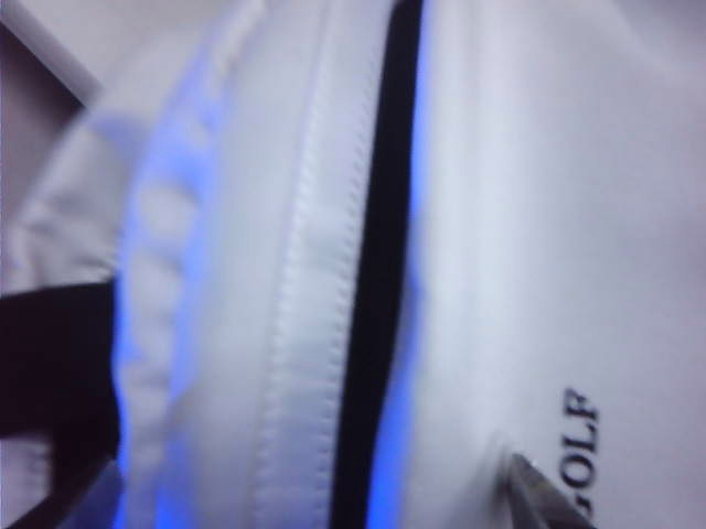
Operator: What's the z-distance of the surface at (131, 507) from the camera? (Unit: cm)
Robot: 9.1
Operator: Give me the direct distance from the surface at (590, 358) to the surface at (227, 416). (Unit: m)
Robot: 0.093
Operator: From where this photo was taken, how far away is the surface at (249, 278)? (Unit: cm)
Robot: 9.3
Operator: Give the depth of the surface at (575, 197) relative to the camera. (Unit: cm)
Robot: 14.1
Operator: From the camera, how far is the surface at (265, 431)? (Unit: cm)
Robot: 8.7
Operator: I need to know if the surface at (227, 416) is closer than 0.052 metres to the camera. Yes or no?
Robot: no
